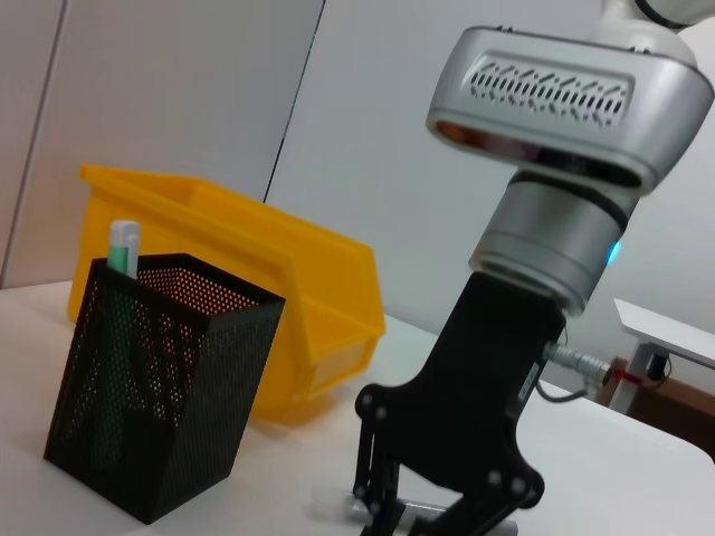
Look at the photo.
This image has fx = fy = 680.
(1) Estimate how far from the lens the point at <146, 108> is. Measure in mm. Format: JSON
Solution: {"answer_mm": 620}
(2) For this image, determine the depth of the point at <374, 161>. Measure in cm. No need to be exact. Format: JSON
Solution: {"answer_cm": 86}
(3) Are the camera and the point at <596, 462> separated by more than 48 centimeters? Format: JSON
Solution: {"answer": true}
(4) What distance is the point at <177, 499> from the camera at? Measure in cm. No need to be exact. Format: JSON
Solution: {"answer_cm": 34}
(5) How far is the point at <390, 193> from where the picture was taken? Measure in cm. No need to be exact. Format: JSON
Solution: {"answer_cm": 86}
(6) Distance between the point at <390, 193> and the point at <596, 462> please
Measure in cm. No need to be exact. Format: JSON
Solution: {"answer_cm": 41}
